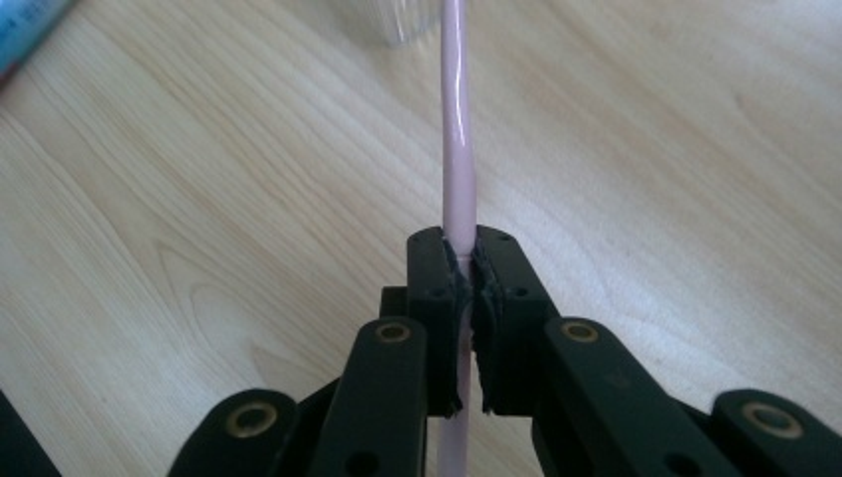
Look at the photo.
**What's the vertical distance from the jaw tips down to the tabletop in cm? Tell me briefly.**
The drop is 8.0 cm.

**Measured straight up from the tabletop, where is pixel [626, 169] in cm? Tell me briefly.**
It's 0.0 cm up.

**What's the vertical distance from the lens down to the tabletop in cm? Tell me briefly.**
It's 19.2 cm up.

